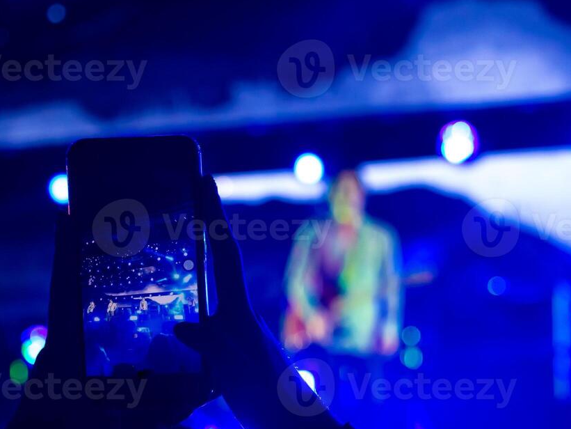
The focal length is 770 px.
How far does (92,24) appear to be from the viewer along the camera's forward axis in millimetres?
5654

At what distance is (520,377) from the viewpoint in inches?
213

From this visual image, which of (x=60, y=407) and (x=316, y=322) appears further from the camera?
(x=316, y=322)

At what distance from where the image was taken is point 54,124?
6.14m

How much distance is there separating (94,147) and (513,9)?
4.94 m

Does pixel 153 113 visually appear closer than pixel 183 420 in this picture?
No

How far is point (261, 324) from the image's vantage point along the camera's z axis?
0.68m

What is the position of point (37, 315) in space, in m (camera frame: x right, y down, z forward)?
(-2.12, 0.87, 6.79)

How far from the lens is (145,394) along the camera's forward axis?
68 centimetres

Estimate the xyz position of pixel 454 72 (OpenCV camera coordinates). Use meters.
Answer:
(1.17, -0.99, 5.29)

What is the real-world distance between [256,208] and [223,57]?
1191 mm

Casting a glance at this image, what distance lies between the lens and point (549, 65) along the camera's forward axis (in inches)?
204

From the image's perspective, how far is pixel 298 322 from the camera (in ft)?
19.2

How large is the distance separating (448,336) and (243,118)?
2.22 metres

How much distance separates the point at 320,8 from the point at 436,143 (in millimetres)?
1282

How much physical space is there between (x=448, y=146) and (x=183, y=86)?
6.74 ft

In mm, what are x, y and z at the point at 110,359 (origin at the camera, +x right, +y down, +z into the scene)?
(-168, 140, 752)

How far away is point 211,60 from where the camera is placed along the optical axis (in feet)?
18.7

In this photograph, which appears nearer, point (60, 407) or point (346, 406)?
point (60, 407)

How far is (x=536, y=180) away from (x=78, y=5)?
3.54 m

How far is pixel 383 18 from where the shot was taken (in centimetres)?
532
